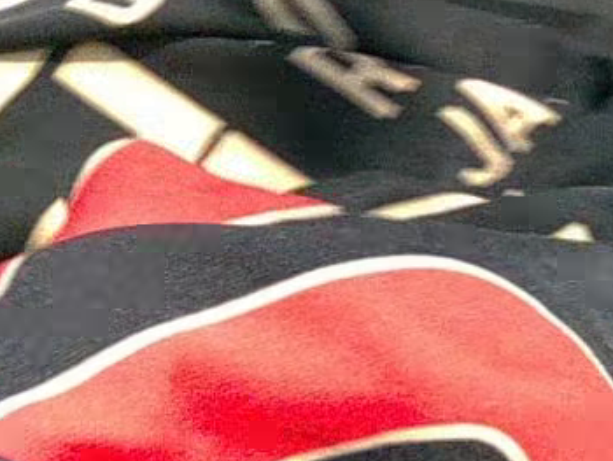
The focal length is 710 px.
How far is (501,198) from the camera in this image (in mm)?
102

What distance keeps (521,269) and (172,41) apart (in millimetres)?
77

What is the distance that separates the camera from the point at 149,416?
2.57 inches

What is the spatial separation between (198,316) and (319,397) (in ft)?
0.046

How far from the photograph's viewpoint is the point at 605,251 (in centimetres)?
8.2

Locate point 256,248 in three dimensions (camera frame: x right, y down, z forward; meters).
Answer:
(-0.005, 0.002, 0.074)

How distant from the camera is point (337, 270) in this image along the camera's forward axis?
73mm

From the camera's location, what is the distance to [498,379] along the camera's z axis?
70mm

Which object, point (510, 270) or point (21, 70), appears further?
point (21, 70)

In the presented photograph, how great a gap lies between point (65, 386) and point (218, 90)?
0.219 ft

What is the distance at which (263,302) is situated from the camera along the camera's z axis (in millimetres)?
71

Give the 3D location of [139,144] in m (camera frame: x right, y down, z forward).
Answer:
(-0.022, -0.012, 0.095)

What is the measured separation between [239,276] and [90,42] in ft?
0.236

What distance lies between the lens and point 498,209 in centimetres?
9.9

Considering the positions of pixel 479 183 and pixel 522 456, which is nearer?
pixel 522 456

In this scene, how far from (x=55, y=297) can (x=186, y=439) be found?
21 mm

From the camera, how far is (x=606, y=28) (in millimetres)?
368

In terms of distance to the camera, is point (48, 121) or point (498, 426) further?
point (48, 121)

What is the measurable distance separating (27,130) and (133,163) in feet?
0.114

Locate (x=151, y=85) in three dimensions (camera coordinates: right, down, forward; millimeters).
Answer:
(-27, -25, 122)

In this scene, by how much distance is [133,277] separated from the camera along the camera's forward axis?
7.3 centimetres
